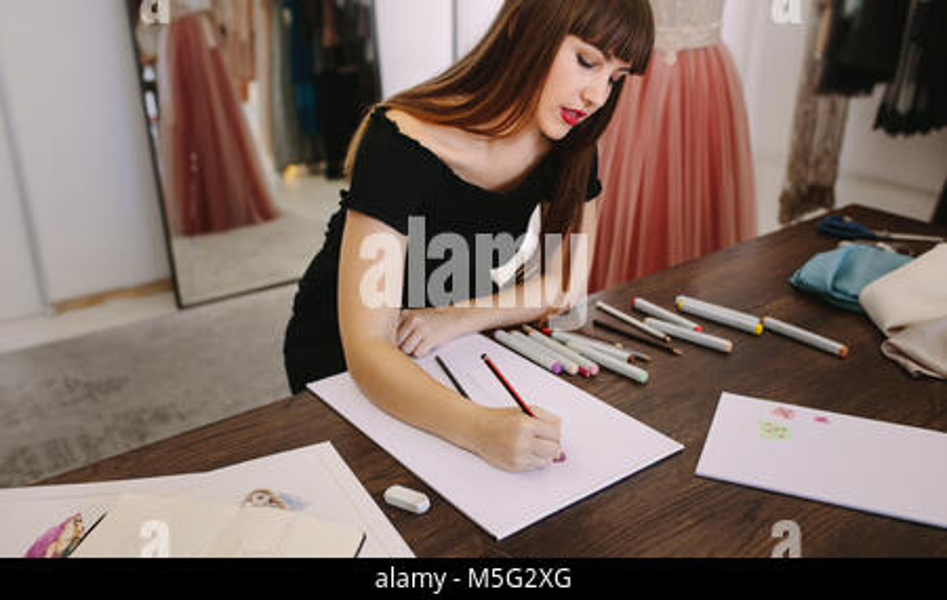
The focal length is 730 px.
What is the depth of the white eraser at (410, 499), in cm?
67.9
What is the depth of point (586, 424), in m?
0.772
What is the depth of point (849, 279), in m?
1.146
